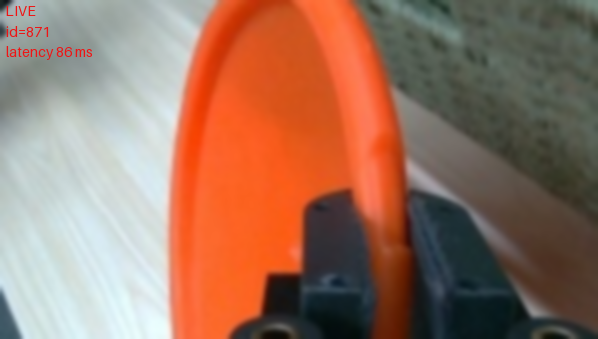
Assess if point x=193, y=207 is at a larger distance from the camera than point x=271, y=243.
yes
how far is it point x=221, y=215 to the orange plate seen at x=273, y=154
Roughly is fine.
It's about 42 mm.
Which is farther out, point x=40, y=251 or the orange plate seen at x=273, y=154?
I think point x=40, y=251.
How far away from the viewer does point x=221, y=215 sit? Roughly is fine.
Roughly 235 mm from the viewpoint.
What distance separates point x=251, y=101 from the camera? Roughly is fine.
211 mm, roughly.
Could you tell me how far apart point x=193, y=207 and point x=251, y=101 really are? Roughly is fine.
Looks like 60 mm.
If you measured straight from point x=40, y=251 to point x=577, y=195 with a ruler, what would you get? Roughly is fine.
Around 311 mm, point to point.
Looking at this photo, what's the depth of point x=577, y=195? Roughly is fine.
It's roughly 236 mm from the lens.
